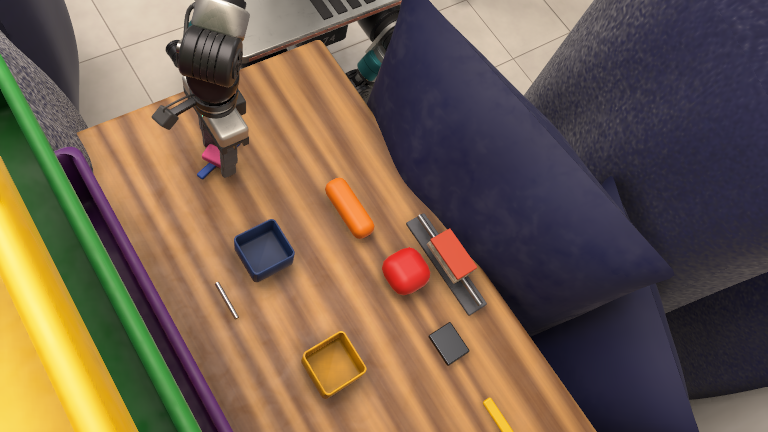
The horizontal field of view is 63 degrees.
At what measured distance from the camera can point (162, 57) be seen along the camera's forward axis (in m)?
2.129

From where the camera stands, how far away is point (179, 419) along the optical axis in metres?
0.526

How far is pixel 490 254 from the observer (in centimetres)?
110.0

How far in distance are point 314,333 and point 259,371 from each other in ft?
0.345

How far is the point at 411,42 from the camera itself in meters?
1.084

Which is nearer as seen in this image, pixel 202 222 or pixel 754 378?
pixel 202 222

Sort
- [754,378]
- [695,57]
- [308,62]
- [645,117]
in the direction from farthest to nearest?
[754,378], [308,62], [645,117], [695,57]

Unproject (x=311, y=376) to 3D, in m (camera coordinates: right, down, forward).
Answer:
(-0.113, 0.250, 0.973)

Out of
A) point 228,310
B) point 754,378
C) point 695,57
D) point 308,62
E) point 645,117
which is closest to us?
point 228,310

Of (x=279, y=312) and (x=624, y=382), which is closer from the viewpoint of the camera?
(x=279, y=312)

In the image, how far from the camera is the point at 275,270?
1.032 m

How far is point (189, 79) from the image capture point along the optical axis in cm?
87.4

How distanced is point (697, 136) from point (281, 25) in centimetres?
94.6

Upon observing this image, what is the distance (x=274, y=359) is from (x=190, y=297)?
0.554 ft

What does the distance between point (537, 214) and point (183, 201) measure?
0.595 m

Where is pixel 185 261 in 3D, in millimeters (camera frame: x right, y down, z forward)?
(-327, 75, 1028)

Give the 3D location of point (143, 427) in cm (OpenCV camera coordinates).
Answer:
(-24.1, 21.2, 62.5)

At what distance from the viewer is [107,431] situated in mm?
300

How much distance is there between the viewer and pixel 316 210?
3.646ft

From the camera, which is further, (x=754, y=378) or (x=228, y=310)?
(x=754, y=378)

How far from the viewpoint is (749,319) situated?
136.0 cm

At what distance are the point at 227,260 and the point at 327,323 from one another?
0.648 ft

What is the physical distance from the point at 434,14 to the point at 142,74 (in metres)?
1.372
